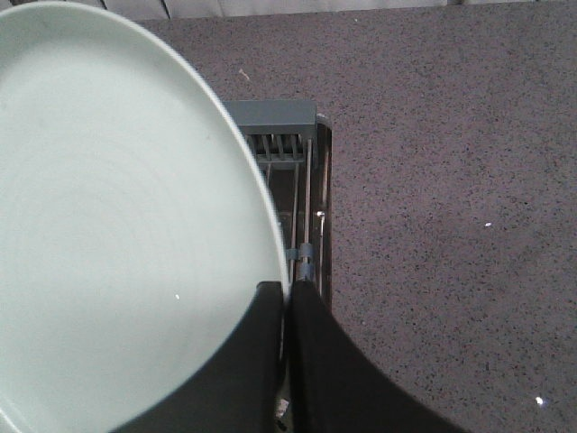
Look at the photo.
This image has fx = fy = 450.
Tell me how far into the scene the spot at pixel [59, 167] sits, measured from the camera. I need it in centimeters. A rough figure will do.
The camera is 17 cm from the spot at pixel [59, 167].

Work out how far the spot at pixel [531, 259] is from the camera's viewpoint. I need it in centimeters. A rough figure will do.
I'd say 38 cm.

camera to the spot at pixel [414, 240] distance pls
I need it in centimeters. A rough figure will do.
Depth: 40 cm.

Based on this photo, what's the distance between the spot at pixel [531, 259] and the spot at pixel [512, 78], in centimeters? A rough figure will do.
It comes to 22 cm.

